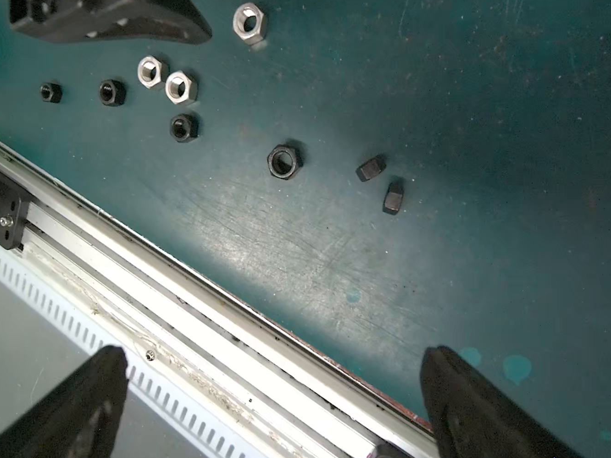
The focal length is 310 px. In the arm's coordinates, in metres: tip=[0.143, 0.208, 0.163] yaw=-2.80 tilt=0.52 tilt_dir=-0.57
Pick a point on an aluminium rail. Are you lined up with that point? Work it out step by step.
Aluminium rail: at (200, 284)
Where the gripper would land: (333, 250)
Offset right in the picture ≈ -0.118 m
Offset up in the picture ≈ -0.040 m
Picture right, in the arm's axes = (cos(yaw), sin(yaw)) = (cos(-2.80), sin(-2.80)) = (-0.942, -0.335)
Picture up, in the arm's axes = (-sin(yaw), cos(yaw)) = (0.335, -0.942)
Move = offset right × picture right + offset up × picture up = -0.118 × (-0.942, -0.335) + (-0.040) × (0.335, -0.942) = (0.098, 0.077) m
New position = tip + move = (0.143, 0.208) + (0.098, 0.077) = (0.241, 0.285) m
Distance to move = √(0.098² + 0.077²) = 0.125 m
Lined up (within 0.02 m)? 0.125 ≥ 0.02, so no
